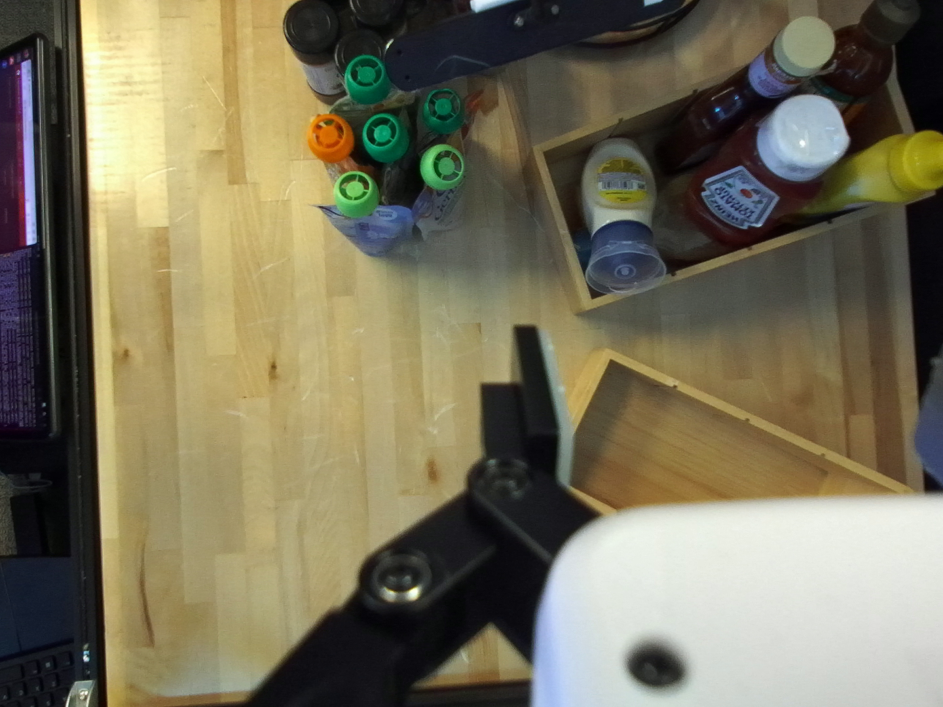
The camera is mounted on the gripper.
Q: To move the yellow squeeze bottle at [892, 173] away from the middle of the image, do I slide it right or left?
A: right
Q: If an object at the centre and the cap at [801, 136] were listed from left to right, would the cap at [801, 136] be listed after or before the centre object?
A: after
